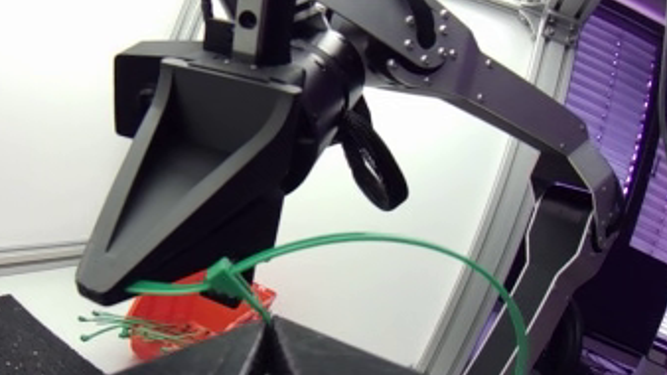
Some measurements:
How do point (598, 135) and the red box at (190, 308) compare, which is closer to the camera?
The red box at (190, 308), by the look of it.
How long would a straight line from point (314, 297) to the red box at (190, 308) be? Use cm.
Estimated: 23.4 cm.
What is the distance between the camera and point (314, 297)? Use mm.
Somewhere near 828 mm.
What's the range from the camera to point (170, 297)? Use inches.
It's roughly 25.9 in from the lens.
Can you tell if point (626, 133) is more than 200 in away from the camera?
No.
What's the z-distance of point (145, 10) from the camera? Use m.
The camera is 0.800 m from point (145, 10).
